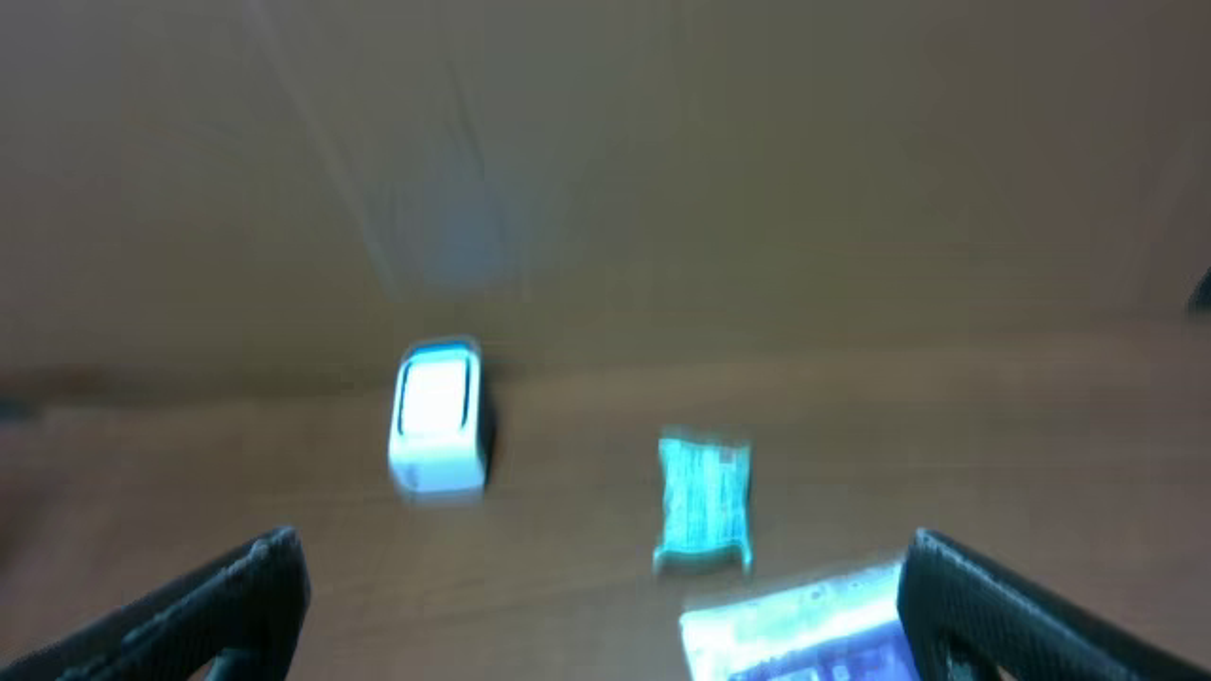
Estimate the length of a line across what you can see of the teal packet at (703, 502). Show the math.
Physical size ≈ 6.9 cm
Endpoints: (665, 502), (746, 502)
Size in pixels = 746 - 665 = 81 px
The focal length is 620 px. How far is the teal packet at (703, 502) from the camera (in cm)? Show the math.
Distance = focal length · physical size / size in pixels = 620 · 6.9 / 81 = 52.8 cm
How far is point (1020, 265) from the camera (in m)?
0.588
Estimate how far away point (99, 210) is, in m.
0.627
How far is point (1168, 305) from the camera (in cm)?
60.7
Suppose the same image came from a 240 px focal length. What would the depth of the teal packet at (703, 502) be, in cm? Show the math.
Distance = focal length · physical size / size in pixels = 240 · 6.9 / 81 = 20.4 cm
